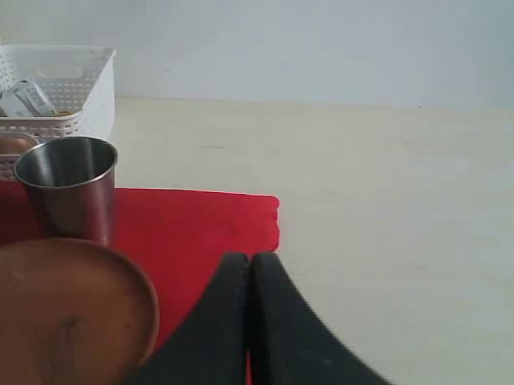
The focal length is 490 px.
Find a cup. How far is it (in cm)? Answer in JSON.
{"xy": [65, 174], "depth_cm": 41.6}
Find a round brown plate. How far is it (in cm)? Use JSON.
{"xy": [54, 297], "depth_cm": 31.3}
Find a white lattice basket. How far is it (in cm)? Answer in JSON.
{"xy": [74, 74], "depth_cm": 62.9}
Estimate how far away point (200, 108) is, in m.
0.672
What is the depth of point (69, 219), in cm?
37.1
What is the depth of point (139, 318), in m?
0.300
